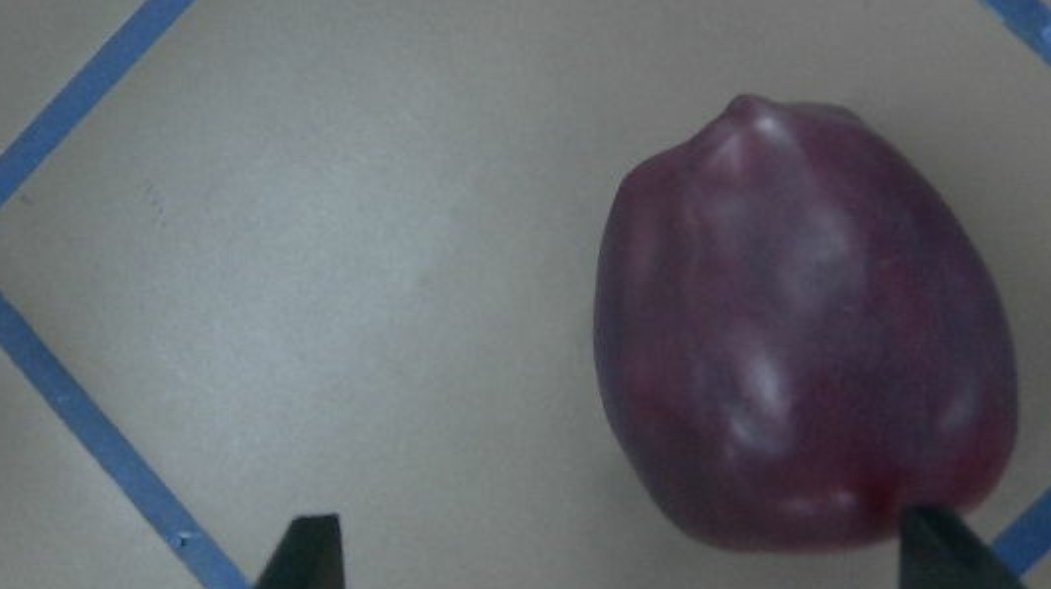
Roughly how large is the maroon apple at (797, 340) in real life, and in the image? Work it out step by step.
True span ≈ 8.8 cm
Opposite edges: (717, 119), (871, 543)
Span in the image = sqrt((871 - 717)^2 + (543 - 119)^2) = 451 px
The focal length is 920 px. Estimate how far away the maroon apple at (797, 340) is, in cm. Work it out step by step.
Distance from the camera = focal length * true span / span in the image = 920 * 8.8 / 451 = 18.0 cm
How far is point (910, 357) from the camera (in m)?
0.169
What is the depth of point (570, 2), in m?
0.230
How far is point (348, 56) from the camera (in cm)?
23.8
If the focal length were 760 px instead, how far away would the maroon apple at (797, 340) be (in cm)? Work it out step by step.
Distance from the camera = focal length * true span / span in the image = 760 * 8.8 / 451 = 14.8 cm
